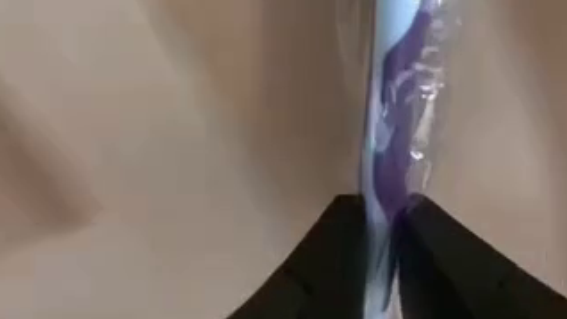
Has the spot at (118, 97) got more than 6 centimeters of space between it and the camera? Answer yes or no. yes
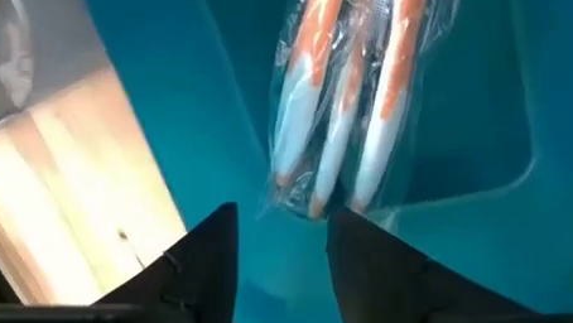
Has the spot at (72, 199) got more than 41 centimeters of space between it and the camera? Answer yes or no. no
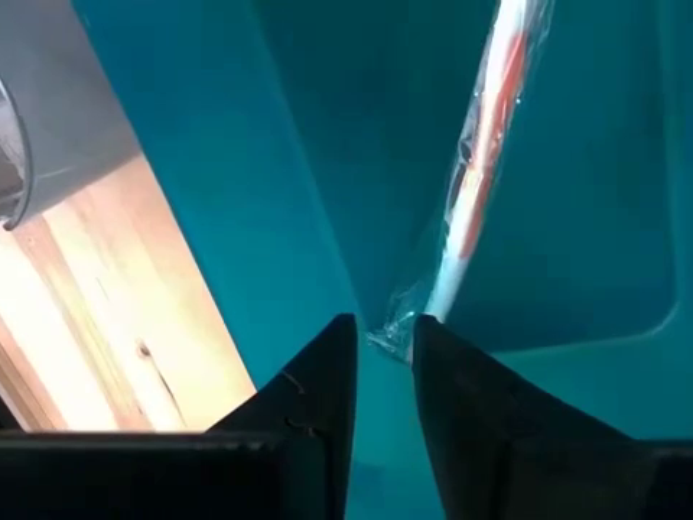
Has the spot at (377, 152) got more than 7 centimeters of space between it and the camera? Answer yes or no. yes
